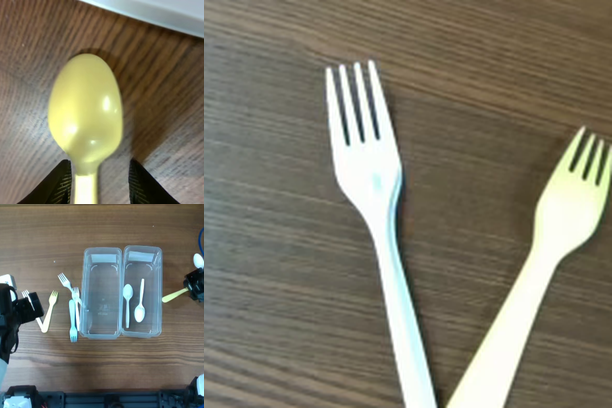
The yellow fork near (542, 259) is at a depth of 0.274 metres.
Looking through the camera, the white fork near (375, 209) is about 0.271 metres away.
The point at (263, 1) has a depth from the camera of 0.288 metres.
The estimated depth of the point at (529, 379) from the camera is 0.271 metres.
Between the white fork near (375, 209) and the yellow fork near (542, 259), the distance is 0.070 metres.
